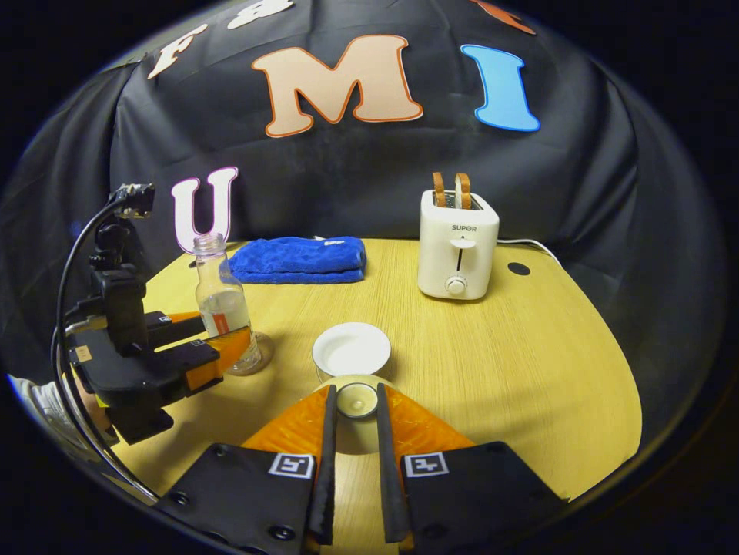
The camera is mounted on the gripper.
### Camera distance of the coaster seen at (260, 356), in cm? Round it.
31 cm

### Where along the depth axis is point (237, 257), counting from the camera, in cm? Round it.
55 cm

### At what distance from the camera does point (393, 307) appear, in cm? Round it.
41 cm

### Find the depth of point (221, 169). Report lengths in cm. Round it.
60 cm

### I'd like the distance from the camera to the lid seen at (356, 399). Report lengths in cm. Round it.
13 cm

